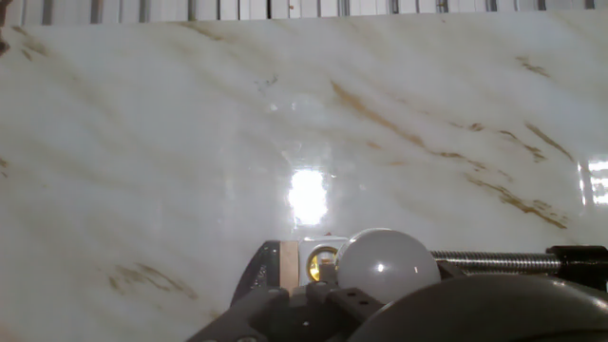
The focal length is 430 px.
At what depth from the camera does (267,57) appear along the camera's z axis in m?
0.385

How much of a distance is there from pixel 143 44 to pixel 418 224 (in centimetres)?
28.9

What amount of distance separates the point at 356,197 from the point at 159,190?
0.549 feet

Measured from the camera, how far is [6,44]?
15.23 inches

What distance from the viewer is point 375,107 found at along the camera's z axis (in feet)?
1.235

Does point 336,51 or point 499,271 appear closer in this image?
point 499,271

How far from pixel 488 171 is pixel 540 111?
72 mm

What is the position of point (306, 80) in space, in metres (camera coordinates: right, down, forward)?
(-0.003, -0.082, 0.381)

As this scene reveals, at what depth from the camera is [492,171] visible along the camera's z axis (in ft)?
1.202

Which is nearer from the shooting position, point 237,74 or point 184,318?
point 184,318

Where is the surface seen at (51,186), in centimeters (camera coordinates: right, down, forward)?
(-21.8, 1.2, 36.4)

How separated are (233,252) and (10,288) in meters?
0.183

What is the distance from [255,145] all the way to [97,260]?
0.160 meters

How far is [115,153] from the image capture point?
14.54 inches

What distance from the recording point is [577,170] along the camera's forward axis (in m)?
0.367

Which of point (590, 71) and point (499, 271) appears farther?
point (590, 71)

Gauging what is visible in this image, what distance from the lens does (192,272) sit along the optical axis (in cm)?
35.2

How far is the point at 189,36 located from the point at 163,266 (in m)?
0.203

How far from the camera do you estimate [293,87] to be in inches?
14.97

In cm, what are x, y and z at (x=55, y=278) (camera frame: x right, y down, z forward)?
(-20.7, 8.6, 35.1)

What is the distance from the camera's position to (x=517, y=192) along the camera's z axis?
1.191 feet
